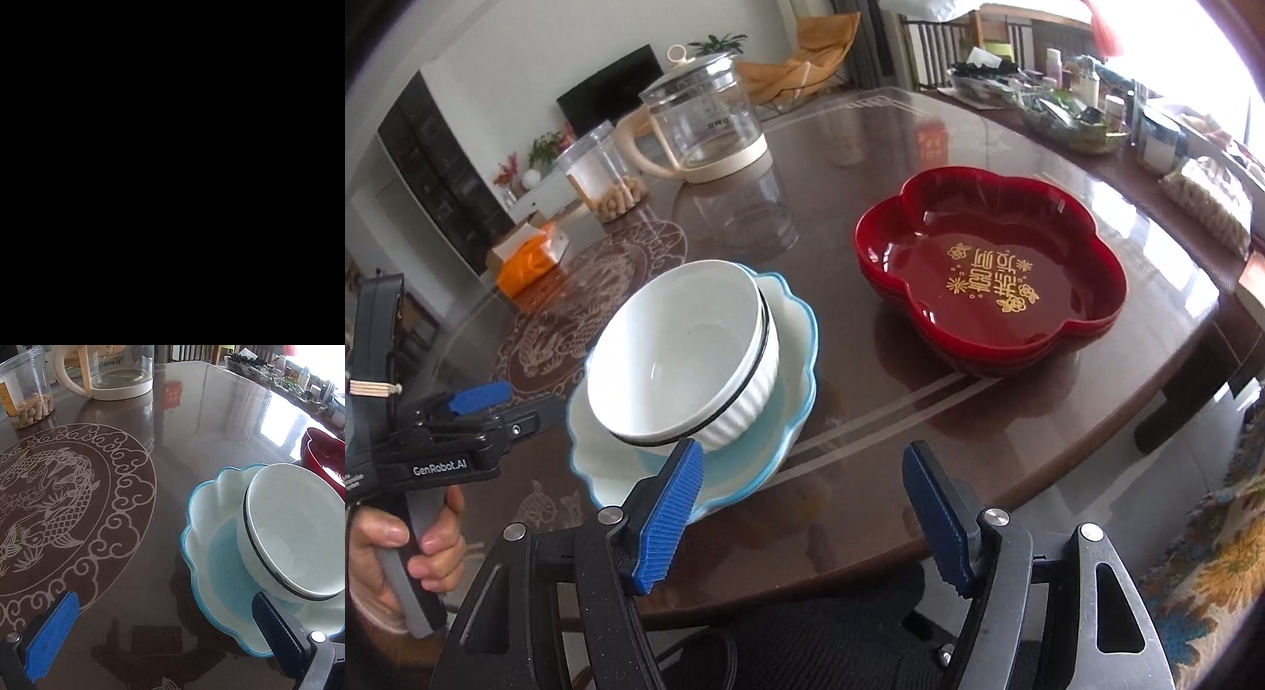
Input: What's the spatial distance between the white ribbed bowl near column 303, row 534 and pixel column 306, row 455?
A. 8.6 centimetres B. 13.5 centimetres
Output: B
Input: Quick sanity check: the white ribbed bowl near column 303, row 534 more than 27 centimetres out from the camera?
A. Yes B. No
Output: B
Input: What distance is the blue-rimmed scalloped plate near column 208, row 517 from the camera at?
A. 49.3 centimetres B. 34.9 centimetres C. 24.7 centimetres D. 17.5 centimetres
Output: D
